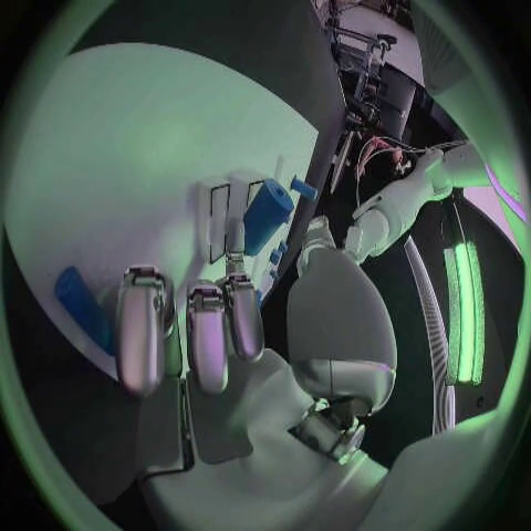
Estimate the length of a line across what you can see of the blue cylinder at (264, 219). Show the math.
Actual size ≈ 3.1 cm
Edges: (247, 210), (279, 228)
Apparent size = √((279 − 247)² + (228 − 210)²) = 37 px
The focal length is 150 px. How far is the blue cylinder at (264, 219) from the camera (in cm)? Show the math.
Distance from the camera = focal length × actual size ÷ apparent size = 150 × 3.1 ÷ 37 = 12.6 cm
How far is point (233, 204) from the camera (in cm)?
11.3
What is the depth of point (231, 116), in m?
0.084
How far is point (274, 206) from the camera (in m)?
0.115
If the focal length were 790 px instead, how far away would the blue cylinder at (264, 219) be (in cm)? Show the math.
Distance from the camera = focal length × actual size ÷ apparent size = 790 × 3.1 ÷ 37 = 66.2 cm
